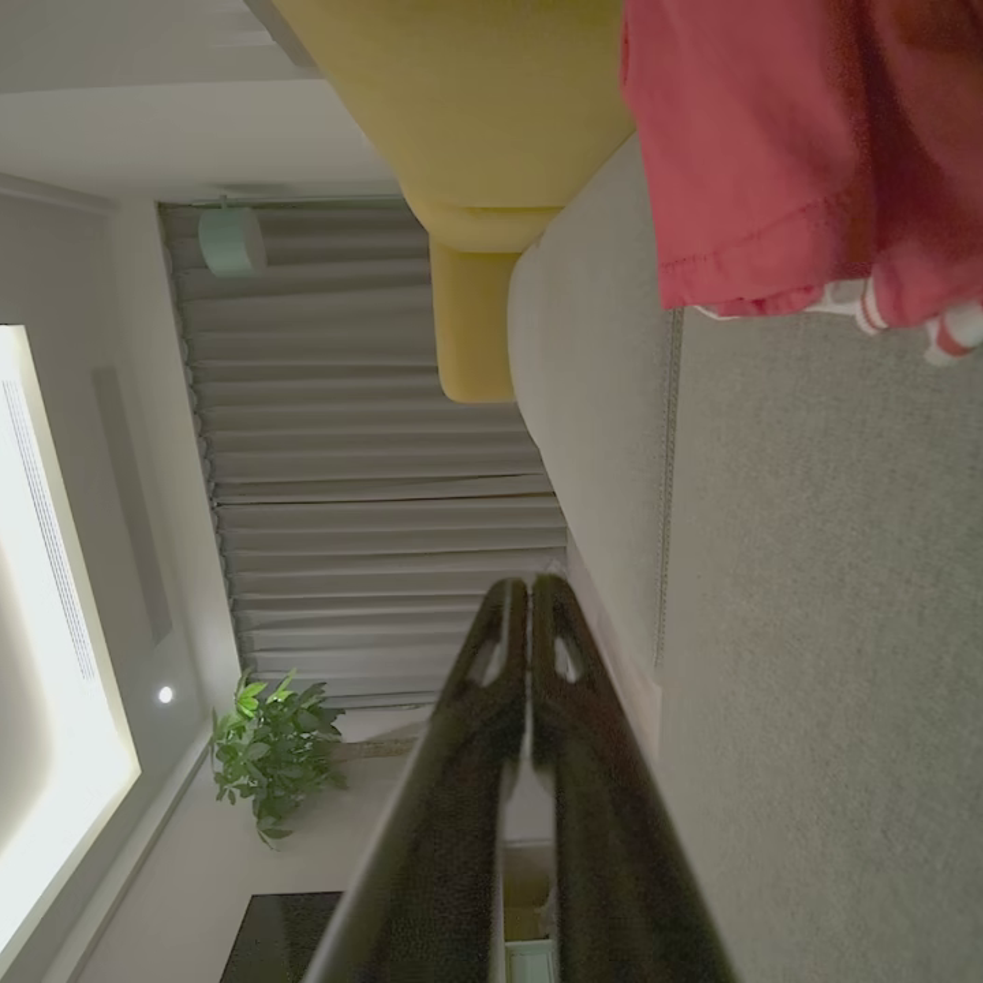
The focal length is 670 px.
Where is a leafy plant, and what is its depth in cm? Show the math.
Position in the image: (276, 735)
Edges: (218, 799), (326, 706)
Apparent span = √((326 − 218)² + (799 − 706)²) = 143 px
Actual span ≈ 71.8 cm
Distance from the camera = focal length × actual span / apparent span = 670 × 71.8 / 143 = 336.4 cm
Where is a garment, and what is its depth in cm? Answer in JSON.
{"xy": [840, 161], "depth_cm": 13.4}
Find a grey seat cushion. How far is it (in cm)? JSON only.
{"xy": [621, 366], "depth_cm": 63.0}
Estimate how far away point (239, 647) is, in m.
4.162
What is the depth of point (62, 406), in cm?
297.4
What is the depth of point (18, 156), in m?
2.160
